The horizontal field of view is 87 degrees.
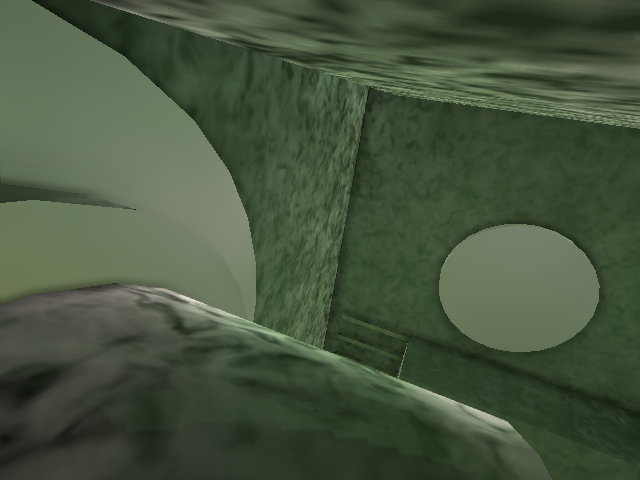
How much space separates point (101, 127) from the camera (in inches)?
9.03

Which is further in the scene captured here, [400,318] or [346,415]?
[400,318]

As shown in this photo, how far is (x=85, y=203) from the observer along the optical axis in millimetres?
191

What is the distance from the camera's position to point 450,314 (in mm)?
945

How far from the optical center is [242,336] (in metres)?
0.19

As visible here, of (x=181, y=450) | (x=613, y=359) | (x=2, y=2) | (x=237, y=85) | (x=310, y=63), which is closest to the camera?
(x=181, y=450)

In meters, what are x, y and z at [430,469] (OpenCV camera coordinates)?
(0.039, 0.082, 0.119)

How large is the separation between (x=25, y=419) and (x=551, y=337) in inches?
41.06

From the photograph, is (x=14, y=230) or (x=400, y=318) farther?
(x=400, y=318)

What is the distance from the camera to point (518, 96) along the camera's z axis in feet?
0.96

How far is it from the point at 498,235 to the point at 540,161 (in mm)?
191

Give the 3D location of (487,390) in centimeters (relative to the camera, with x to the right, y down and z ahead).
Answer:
(43.4, 39.0, 86.5)

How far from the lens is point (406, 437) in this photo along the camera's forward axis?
0.13m

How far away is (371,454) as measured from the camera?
11.9 centimetres

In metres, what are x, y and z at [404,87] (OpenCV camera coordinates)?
(0.103, -0.187, 0.409)

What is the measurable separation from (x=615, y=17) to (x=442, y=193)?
844 mm

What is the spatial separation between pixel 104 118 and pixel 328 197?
0.57 metres

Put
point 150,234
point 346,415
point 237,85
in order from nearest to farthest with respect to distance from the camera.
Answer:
point 346,415, point 150,234, point 237,85

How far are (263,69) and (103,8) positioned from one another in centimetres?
20.6

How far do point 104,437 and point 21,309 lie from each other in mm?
95

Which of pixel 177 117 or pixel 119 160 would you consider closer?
pixel 119 160

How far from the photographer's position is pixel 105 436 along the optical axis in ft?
0.35

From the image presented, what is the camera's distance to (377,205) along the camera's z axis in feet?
3.09
